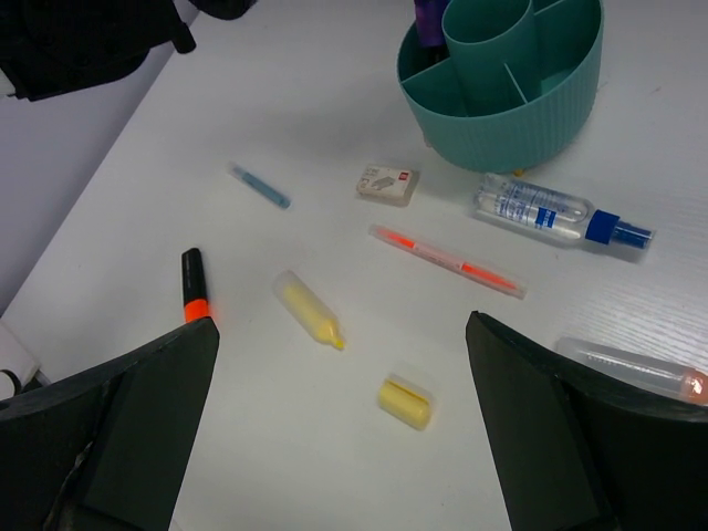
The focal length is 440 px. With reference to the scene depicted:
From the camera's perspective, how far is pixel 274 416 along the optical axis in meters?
0.387

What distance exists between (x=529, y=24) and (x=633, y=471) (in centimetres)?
31.1

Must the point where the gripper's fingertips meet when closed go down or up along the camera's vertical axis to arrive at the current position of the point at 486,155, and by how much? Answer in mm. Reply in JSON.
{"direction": "up", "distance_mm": 107}

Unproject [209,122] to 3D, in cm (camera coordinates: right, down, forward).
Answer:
(-20.1, -20.1, 59.6)

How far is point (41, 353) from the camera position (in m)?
0.567

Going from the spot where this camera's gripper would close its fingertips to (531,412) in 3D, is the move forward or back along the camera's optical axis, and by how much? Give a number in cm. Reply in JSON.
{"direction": "back", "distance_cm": 5.4}

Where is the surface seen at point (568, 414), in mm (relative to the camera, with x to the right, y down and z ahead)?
(38, 26, 79)

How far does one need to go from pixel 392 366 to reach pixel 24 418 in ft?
1.012

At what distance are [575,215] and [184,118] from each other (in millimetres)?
542

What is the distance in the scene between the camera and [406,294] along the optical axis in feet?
1.237

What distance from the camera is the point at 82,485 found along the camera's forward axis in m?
0.077

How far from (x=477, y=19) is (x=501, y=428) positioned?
320 mm

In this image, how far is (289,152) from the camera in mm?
506

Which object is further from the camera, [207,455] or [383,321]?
[207,455]

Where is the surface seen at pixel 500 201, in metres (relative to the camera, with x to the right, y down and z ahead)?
(0.116, -0.054, 0.350)

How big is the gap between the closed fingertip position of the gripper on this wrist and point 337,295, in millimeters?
257

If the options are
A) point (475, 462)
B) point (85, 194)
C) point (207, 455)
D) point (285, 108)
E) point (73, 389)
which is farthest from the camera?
point (85, 194)

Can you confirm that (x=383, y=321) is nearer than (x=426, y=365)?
No

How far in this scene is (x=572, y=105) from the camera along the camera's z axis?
1.001 ft

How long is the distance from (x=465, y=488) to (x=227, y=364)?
0.812 ft

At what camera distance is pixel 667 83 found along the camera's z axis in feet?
1.147

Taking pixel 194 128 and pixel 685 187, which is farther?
pixel 194 128

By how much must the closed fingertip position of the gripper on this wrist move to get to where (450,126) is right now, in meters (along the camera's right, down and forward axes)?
(0.075, -0.124, 0.173)

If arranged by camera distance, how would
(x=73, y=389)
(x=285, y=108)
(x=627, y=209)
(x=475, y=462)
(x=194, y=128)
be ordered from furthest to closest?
(x=194, y=128)
(x=285, y=108)
(x=627, y=209)
(x=475, y=462)
(x=73, y=389)

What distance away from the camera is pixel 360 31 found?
0.533 metres

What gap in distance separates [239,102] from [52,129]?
0.294m

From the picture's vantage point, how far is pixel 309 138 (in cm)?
50.1
